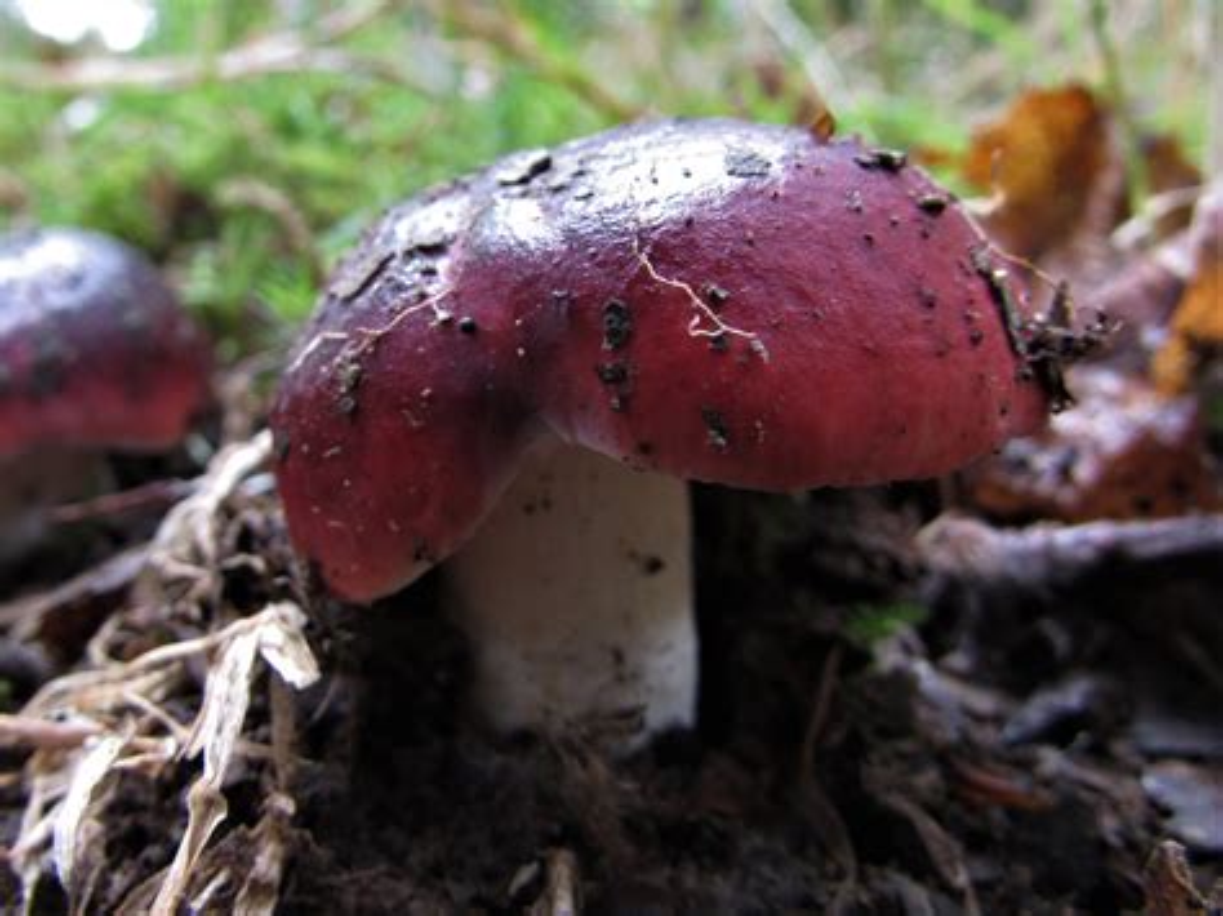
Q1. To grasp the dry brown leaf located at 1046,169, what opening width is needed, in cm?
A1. 2.9 cm or so.

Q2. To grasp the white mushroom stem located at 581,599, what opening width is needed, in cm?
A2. 2.5 cm or so.

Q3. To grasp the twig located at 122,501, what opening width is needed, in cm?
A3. 0.3 cm or so.

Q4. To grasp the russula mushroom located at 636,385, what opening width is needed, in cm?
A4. 6.8 cm or so.

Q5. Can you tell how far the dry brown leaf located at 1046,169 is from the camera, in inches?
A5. Somewhere near 10.9 in.

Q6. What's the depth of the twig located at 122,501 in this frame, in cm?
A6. 22.1 cm, roughly.

